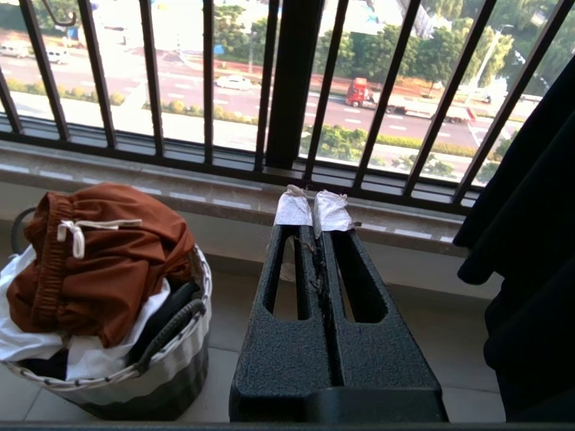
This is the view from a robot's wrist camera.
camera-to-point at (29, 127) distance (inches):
39.5
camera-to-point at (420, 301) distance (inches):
45.4
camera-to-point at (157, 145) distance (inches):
38.1
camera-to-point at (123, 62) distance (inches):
34.4
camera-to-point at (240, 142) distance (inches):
40.3
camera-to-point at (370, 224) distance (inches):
38.7
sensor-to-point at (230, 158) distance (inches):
40.2
